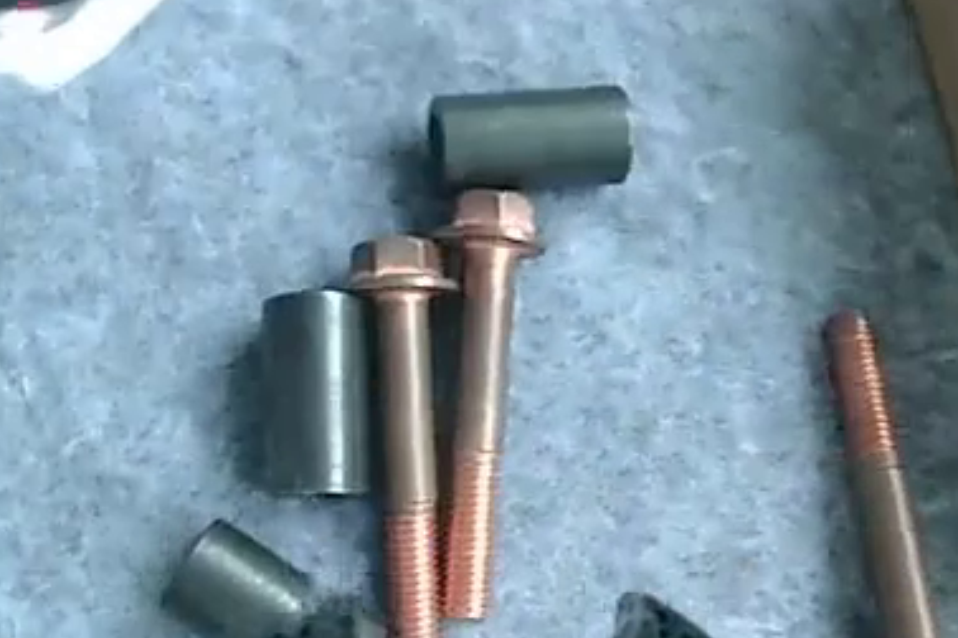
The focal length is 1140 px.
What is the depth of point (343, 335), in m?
0.189
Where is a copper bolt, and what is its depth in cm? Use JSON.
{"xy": [492, 226], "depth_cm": 19.3}
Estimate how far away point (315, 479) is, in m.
0.185
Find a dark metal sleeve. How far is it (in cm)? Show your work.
Pixel: (533, 137)
Edges: (429, 146), (629, 133)
Span in pixels = sqrt((629 - 429)**2 + (146 - 133)**2) = 200 px
True span ~ 3.5 cm
Distance from the camera = focal length * true span / span in pixels = 1140 * 3.5 / 200 = 19.9 cm
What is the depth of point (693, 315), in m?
0.212
